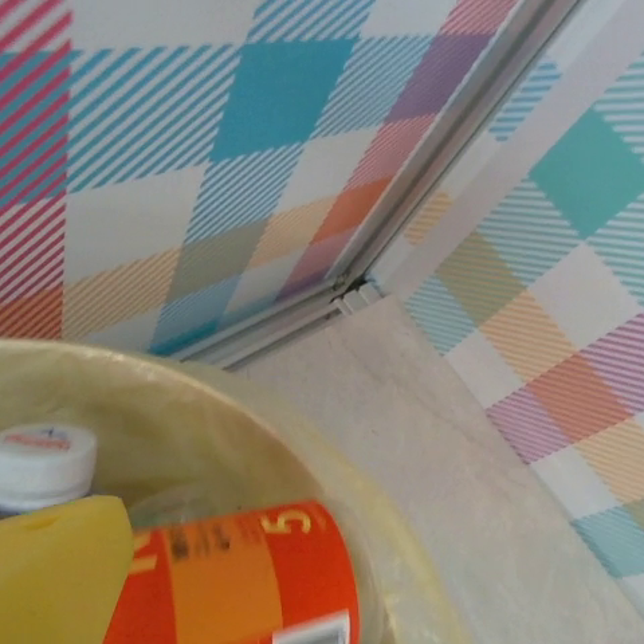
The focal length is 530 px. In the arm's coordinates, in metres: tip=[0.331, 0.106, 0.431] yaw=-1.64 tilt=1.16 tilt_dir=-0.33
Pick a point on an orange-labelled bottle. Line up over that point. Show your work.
Orange-labelled bottle: at (238, 578)
Going straight down, the gripper lands at: (254, 591)
Offset right in the picture ≈ -0.004 m
Offset up in the picture ≈ 0.003 m
Picture right, in the arm's axes = (cos(yaw), sin(yaw)) = (cos(-1.64), sin(-1.64)) = (-0.069, -0.998)
Picture up, in the arm's axes = (-sin(yaw), cos(yaw)) = (0.998, -0.069)
Move = offset right × picture right + offset up × picture up = -0.004 × (-0.069, -0.998) + 0.003 × (0.998, -0.069) = (0.003, 0.004) m
Target = tip + move = (0.331, 0.106) + (0.003, 0.004) = (0.334, 0.110) m
Length of the move = √(0.003² + 0.004²) = 0.005 m
Lined up before moving (within 0.02 m)? 0.005 < 0.02, so yes
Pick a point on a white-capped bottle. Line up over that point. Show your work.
White-capped bottle: at (35, 463)
Going straight down, the gripper lands at: (254, 591)
Offset right in the picture ≈ -0.066 m
Offset up in the picture ≈ 0.036 m
Picture right, in the arm's axes = (cos(yaw), sin(yaw)) = (cos(-1.64), sin(-1.64)) = (-0.069, -0.998)
Picture up, in the arm's axes = (-sin(yaw), cos(yaw)) = (0.998, -0.069)
Move = offset right × picture right + offset up × picture up = -0.066 × (-0.069, -0.998) + 0.036 × (0.998, -0.069) = (0.040, 0.063) m
Target = tip + move = (0.331, 0.106) + (0.040, 0.063) = (0.371, 0.169) m
Length of the move = √(0.040² + 0.063²) = 0.075 m
Lined up before moving (within 0.02 m)? 0.075 ≥ 0.02, so no
